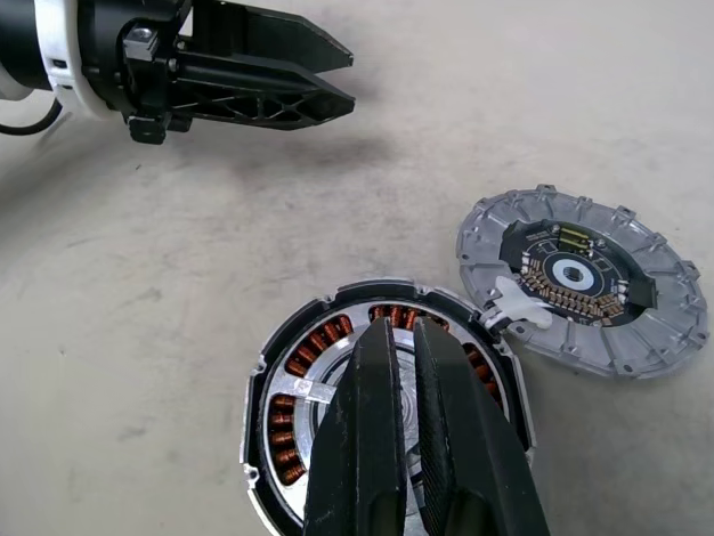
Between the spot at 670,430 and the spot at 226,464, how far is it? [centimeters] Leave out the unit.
15.3

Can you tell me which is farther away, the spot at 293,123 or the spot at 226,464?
spot at 293,123

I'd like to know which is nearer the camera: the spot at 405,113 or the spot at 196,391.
spot at 196,391

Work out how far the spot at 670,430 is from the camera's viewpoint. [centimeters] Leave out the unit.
15.0

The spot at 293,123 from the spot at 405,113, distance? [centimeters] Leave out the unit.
7.8

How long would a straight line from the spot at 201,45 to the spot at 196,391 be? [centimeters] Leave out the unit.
16.2

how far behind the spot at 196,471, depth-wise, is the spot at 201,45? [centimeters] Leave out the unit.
5.6

